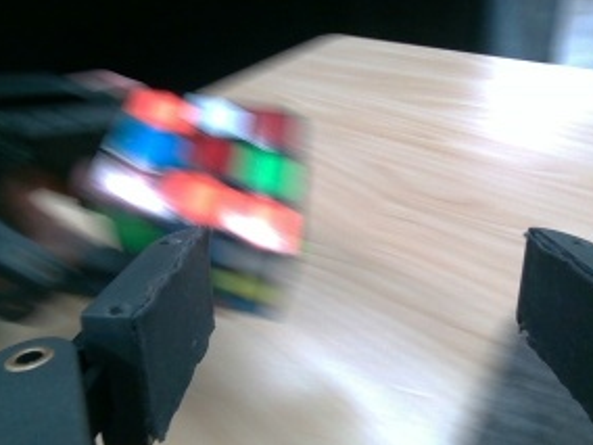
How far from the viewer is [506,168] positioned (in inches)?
12.78

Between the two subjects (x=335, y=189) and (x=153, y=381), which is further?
(x=335, y=189)

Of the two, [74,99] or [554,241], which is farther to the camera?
[74,99]

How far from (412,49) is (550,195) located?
0.338 meters

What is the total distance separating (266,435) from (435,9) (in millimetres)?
1520

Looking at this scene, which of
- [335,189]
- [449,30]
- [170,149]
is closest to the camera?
[170,149]

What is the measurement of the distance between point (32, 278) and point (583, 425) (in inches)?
8.25

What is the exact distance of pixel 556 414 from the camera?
0.594ft

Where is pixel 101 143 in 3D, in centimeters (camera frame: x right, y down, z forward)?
(-7.9, -3.2, 19.1)

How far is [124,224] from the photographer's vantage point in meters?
0.144

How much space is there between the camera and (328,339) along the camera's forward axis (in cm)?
23.7

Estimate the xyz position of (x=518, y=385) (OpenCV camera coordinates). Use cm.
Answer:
(10.0, 7.3, 19.5)

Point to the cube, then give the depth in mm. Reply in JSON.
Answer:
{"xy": [201, 201], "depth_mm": 140}

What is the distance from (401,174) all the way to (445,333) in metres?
0.153

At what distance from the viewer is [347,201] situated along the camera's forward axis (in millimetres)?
332

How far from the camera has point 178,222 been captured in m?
0.138

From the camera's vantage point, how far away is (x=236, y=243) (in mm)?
136

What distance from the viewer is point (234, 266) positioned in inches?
5.71
